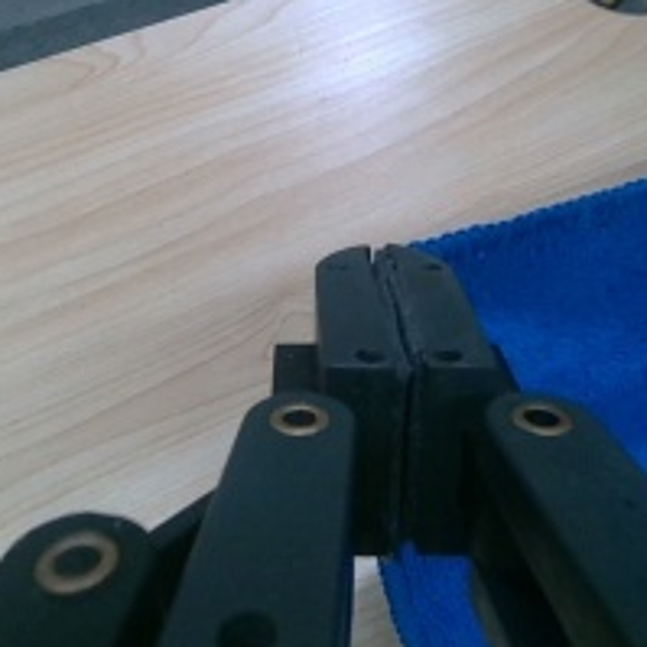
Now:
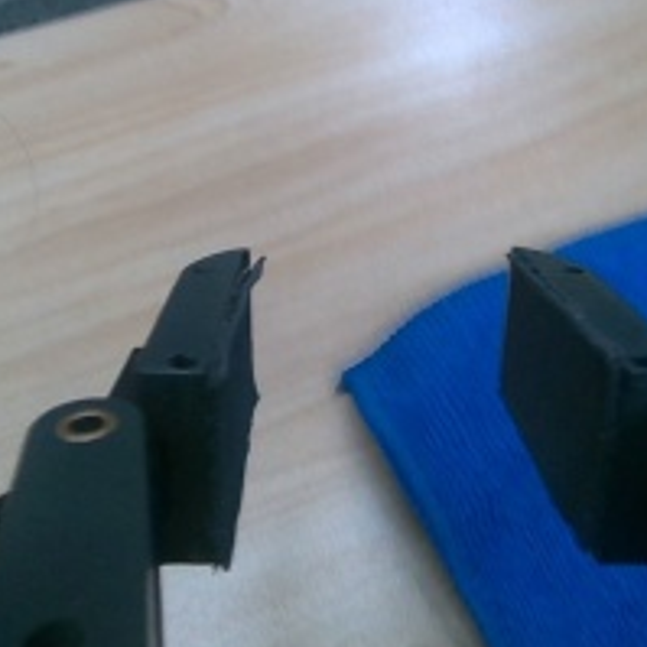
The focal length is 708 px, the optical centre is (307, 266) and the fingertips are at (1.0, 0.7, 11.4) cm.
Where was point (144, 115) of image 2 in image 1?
[50, 155]
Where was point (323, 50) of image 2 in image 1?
[196, 94]
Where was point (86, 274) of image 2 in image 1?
[5, 284]
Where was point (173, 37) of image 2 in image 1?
[72, 89]
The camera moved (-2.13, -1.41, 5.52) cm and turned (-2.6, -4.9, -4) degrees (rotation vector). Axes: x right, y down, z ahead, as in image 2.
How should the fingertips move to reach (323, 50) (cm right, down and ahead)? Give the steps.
Same point in image 1: (196, 94)
Lens distortion: small
With the camera's turn undone = (196, 94) rotated by (2.6, 4.9, 4) degrees = (270, 56)
Shift in x = 270 - 323 = -53 px
Pixels from centre = 270 - 307 = -37 px
Depth = (focal length × move right - pixels from centre × move ahead) / shift = (708 × (-2.13) - (-37) × 5.52) / (-53) = (-1508.04 - (-204.24)) / (-53) = -1303.8 / (-53) = 24.6 cm
Right of the camera = (x - centre x) × depth / focal length = (323 - 307) × 24.6 / 708 = 0.6 cm
Down from the camera = (y - centre y) × depth / focal length = (50 - 266) × 24.6 / 708 = -7.5 cm
From the fingertips = (right, down, depth) - fingertips = (0.6, -7.5, 24.6) - (1.0, 0.7, 11.4) = (-0.4, -8.2, 13.2) cm
Would the fingertips close on that exact spot? no
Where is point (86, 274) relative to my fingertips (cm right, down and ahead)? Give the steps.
Same point in image 1: (5, 284)
Lens distortion: small
With the camera's turn undone = (5, 284) rotated by (2.6, 4.9, 4) degrees = (75, 233)
Shift in y = 233 - 274 = -41 px
Pixels from centre = 233 - 266 = -33 px
Depth = (focal length × move down - pixels from centre × move ahead) / shift = (708 × (-1.41) - (-33) × 5.52) / (-41) = (-998.28 - (-182.16)) / (-41) = -816.12 / (-41) = 19.9 cm
Right of the camera = (x - centre x) × depth / focal length = (86 - 307) × 19.9 / 708 = -6.2 cm
Down from the camera = (y - centre y) × depth / focal length = (274 - 266) × 19.9 / 708 = 0.2 cm
From the fingertips = (right, down, depth) - fingertips = (-6.2, 0.2, 19.9) - (1.0, 0.7, 11.4) = (-7.2, -0.5, 8.5) cm
Would the fingertips close on that exact spot? no
